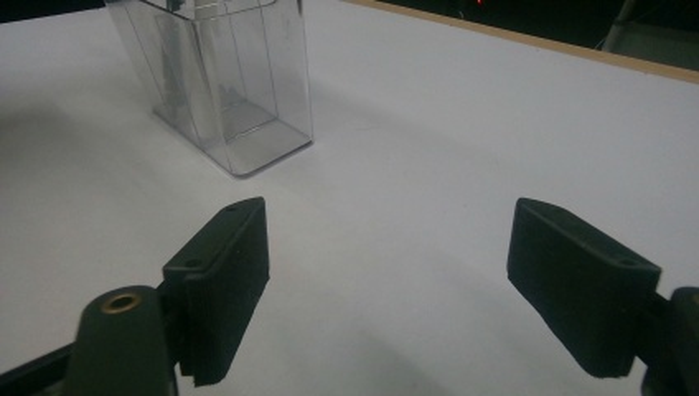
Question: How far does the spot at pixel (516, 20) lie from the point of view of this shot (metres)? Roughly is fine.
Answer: 1.68 m

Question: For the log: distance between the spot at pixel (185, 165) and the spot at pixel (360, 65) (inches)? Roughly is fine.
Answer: 7 in

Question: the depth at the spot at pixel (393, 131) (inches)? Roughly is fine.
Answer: 10 in

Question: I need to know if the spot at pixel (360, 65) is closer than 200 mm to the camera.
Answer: no

